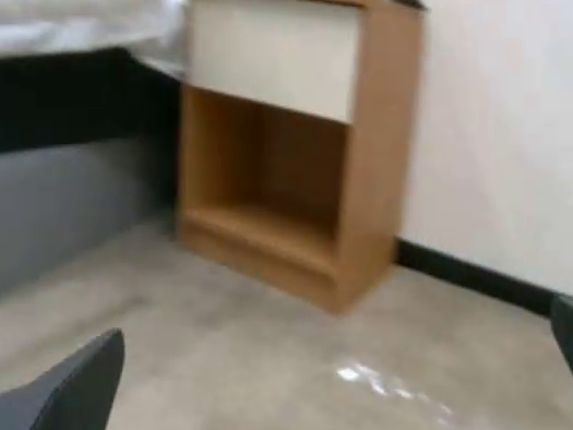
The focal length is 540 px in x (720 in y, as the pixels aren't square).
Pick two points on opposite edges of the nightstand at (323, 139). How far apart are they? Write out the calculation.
Actual size ≈ 48.3 cm
Opposite edges: (181, 126), (409, 148)
Size in the image = √((409 − 181)² + (148 − 126)²) = 229 px
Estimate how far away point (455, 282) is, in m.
1.220
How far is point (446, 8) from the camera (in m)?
1.131
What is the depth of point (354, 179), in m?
0.976
